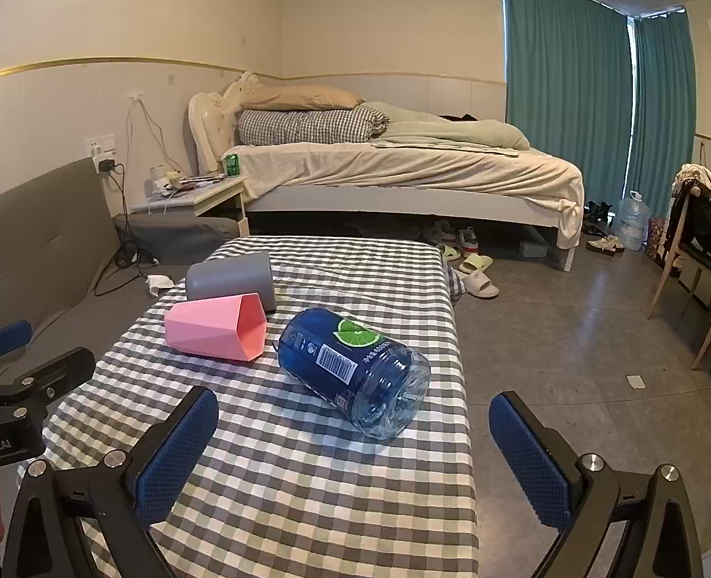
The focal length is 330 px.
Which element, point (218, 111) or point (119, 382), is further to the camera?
point (218, 111)

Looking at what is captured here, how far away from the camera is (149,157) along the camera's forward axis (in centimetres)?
126.2

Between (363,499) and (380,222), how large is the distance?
1.774m

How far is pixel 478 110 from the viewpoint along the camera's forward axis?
8.420ft

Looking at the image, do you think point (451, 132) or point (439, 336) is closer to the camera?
point (439, 336)

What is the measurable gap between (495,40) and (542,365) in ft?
9.735

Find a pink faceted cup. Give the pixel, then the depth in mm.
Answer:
(218, 328), 276 mm

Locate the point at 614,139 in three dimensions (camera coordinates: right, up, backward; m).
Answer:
(2.744, 1.614, -2.368)

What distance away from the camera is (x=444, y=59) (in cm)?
238.3

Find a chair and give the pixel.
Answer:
(699,259)

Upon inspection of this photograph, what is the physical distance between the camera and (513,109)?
2.511 m

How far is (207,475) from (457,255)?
1633 millimetres

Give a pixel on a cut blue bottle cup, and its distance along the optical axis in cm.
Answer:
(356, 370), 21.1 cm

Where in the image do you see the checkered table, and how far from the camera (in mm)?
(303,512), 175 mm

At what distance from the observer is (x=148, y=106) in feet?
3.799

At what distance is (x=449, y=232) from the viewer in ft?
6.019

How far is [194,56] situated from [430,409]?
2124 millimetres

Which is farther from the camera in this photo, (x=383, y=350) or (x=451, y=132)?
(x=451, y=132)

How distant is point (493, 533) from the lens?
0.530m

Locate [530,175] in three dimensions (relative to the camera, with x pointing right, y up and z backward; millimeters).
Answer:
(880, 579, -1407)

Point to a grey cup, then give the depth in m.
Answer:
(232,276), 0.341 m

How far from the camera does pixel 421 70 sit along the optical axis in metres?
2.461
